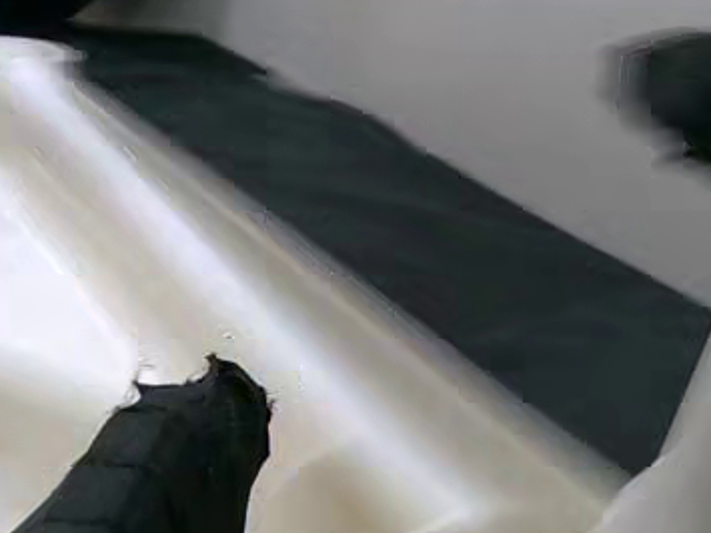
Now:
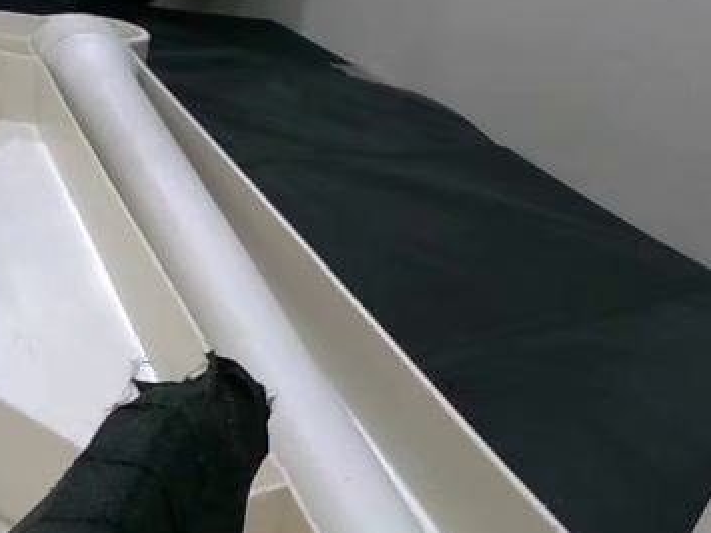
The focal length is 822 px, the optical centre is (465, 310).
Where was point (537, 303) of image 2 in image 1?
[481, 305]
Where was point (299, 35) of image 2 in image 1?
[224, 47]
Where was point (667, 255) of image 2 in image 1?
[598, 249]
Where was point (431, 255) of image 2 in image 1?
[377, 265]
